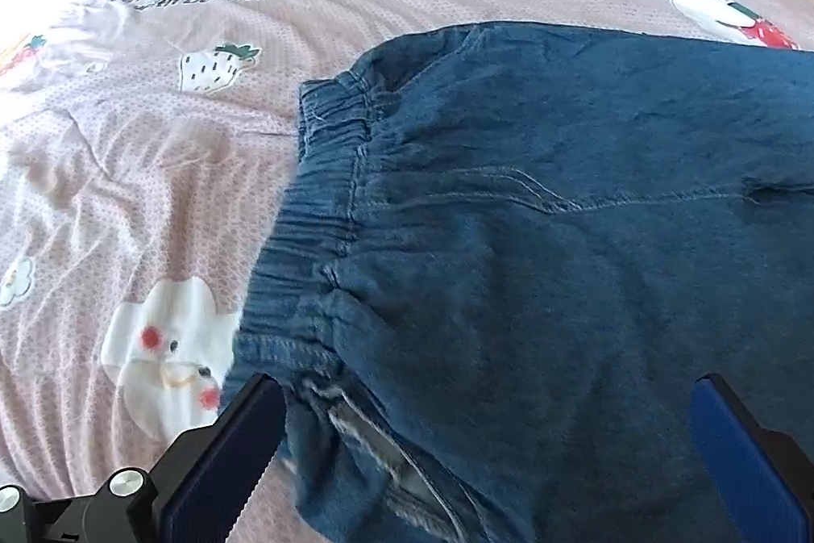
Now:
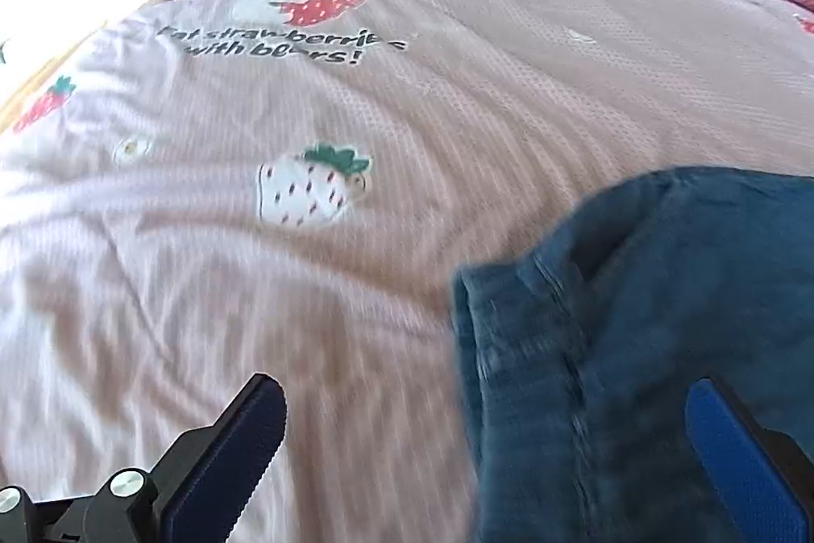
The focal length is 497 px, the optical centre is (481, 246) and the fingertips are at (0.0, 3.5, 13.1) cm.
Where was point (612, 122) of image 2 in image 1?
[447, 10]
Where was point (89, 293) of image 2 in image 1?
[55, 152]
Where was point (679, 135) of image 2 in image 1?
[503, 13]
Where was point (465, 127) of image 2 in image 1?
[331, 23]
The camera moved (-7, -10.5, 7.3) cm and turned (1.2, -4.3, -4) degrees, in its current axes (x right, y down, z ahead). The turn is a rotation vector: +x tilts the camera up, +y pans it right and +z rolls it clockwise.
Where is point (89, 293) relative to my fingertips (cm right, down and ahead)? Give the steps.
In image 1: (55, 152)
Lens distortion: too large to triangulate
Estimated depth ≈ 19.4 cm
Right of the camera ≈ -20.0 cm
Down from the camera ≈ 2.4 cm
From the fingertips = (right, down, depth) - fingertips = (-20.0, 2.4, 19.4) - (0.0, 3.5, 13.1) = (-20.0, -1.1, 6.3) cm
Between the fingers? no
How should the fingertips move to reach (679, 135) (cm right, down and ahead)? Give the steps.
In image 1: (503, 13)
Lens distortion: too large to triangulate
Estimated depth ≈ 30.6 cm
Right of the camera ≈ 13.1 cm
Down from the camera ≈ -7.3 cm
From the fingertips = (right, down, depth) - fingertips = (13.1, -7.3, 30.6) - (0.0, 3.5, 13.1) = (13.1, -10.8, 17.5) cm
Between the fingers? no
